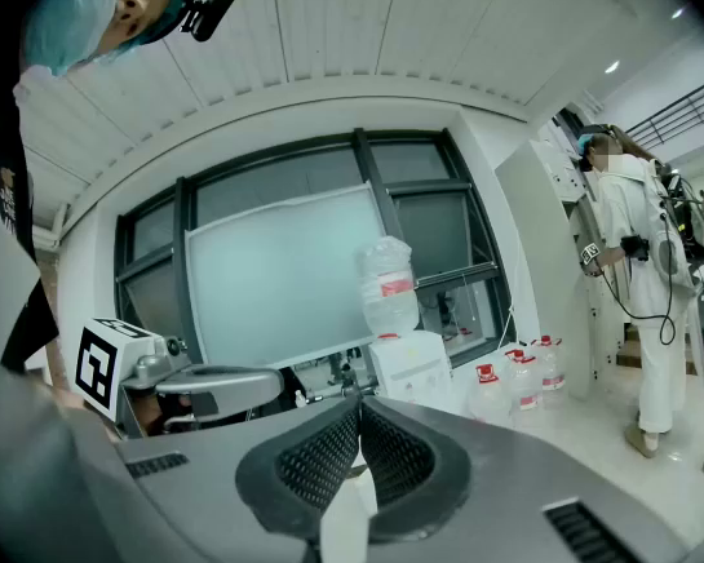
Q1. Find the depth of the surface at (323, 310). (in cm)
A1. 153.2 centimeters

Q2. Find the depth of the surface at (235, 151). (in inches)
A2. 62.1 inches

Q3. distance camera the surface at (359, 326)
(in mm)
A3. 1531 millimeters

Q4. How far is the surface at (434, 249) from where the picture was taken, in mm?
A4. 1722 millimeters

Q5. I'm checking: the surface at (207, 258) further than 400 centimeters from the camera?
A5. No

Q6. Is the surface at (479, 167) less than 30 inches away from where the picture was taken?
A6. No

